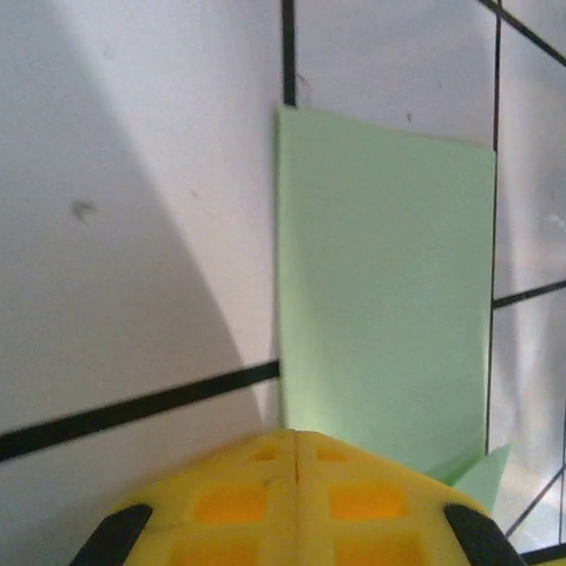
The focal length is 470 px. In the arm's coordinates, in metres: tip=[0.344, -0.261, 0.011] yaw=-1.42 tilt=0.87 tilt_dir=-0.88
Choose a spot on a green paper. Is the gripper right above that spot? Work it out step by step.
Green paper: pixel (386, 209)
Going straight down, the gripper lands at: (277, 450)
Offset right in the image: about 0.036 m
Offset up in the image: about 0.052 m
Image right, in the arm's axes = (cos(yaw), sin(yaw)) = (cos(-1.42), sin(-1.42)) = (0.150, -0.989)
Image up, in the arm's axes = (-sin(yaw), cos(yaw)) = (0.989, 0.150)
Move = offset right * image right + offset up * image up = 0.036 * (0.150, -0.989) + 0.052 * (0.989, 0.150) = (0.057, -0.028) m
Goal = tip + move = (0.344, -0.261) + (0.057, -0.028) = (0.401, -0.289) m
Distance to move = sqrt(0.057^2 + (-0.028)^2) = 0.064 m
Lined up (within 0.02 m)? 0.064 >= 0.02, so no
